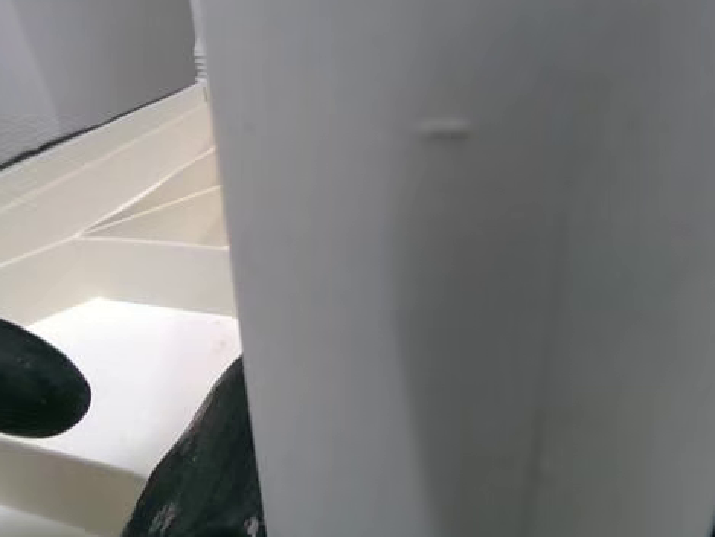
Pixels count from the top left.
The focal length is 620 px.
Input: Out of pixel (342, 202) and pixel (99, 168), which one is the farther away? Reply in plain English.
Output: Looks like pixel (99, 168).
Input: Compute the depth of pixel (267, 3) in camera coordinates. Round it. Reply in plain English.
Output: Its depth is about 5 cm.
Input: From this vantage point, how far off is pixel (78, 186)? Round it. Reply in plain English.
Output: About 34 cm.
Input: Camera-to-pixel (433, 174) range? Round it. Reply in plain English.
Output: 5 cm, roughly.
